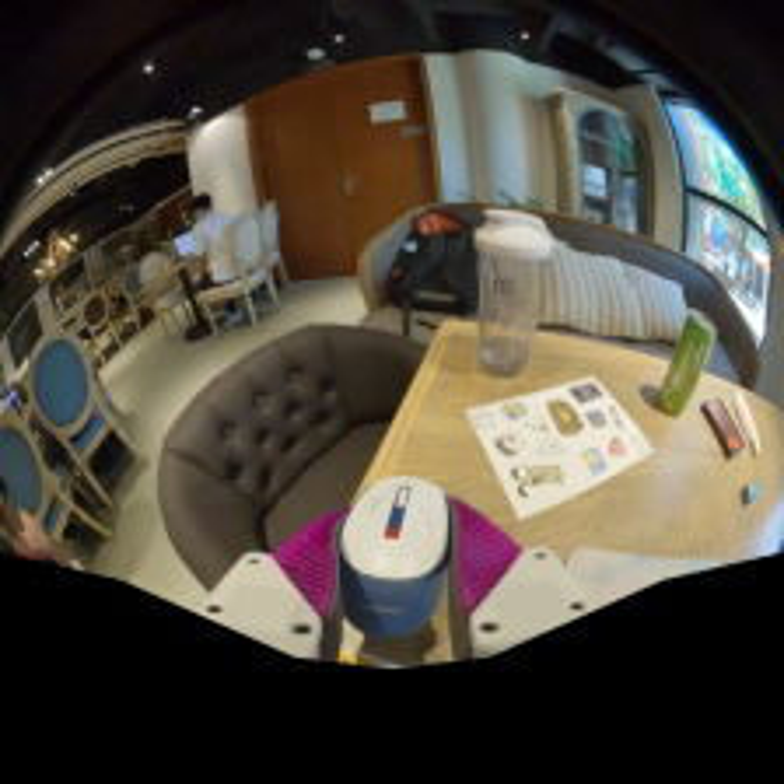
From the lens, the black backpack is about 1096 mm away.
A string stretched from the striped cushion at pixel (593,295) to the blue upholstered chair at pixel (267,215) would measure 2767 mm.
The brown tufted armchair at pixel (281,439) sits 622 mm from the camera.
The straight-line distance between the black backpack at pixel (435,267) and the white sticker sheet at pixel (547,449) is 956 mm.
